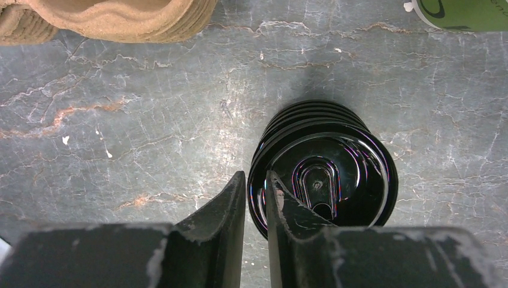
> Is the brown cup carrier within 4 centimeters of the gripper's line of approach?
No
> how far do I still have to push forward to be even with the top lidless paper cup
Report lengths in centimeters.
The top lidless paper cup: 5.8 centimeters.
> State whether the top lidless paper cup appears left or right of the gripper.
It's right for the top lidless paper cup.
